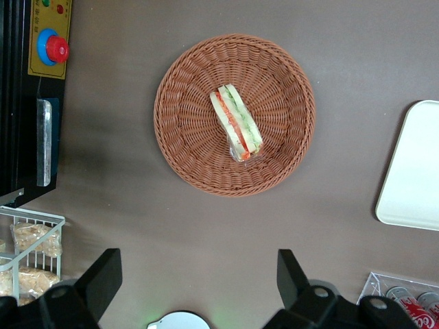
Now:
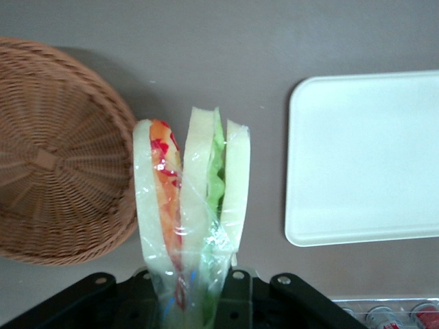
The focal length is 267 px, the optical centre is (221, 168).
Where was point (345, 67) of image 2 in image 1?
out of view
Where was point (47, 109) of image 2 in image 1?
[249, 86]
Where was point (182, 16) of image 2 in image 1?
[351, 45]
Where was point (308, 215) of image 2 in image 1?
[396, 200]
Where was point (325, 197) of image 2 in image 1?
[412, 188]
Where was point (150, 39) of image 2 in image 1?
[327, 55]
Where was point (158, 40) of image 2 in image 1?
[332, 57]
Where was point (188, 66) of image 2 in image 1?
[345, 77]
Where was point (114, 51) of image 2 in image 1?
[301, 58]
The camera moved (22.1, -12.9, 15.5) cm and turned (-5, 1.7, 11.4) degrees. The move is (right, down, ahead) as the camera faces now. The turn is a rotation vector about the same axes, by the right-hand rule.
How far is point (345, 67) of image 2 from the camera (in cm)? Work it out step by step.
Match in image 1: out of view, so can't triangulate
Depth by eye ~ 34.9 cm
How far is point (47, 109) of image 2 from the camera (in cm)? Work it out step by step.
Match in image 1: (249, 86)
Lens distortion: small
Without the rotation = (249, 86) rotated by (5, -1.7, -11.4) degrees = (222, 57)
Disparity in x = 222 - 47 = 175 px
Pixels from centre = 222 - 221 = 1 px
Depth = (focal length * move right - pixels from centre * move ahead) / disparity = (267 * 22.1 - 1 * 15.5) / 175 = (5900.7 - 15.5) / 175 = 5885.2 / 175 = 33.6 cm
